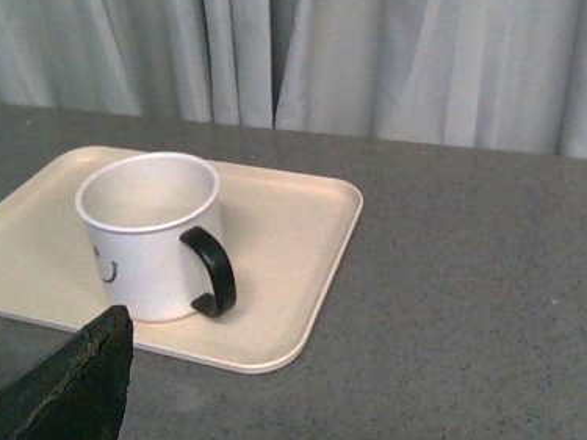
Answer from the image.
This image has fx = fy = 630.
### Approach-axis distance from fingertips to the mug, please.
around 25.2cm

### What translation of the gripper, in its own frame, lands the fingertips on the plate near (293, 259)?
left 4.7cm, down 23.2cm, forward 33.1cm

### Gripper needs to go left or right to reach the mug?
left

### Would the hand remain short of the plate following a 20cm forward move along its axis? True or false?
true

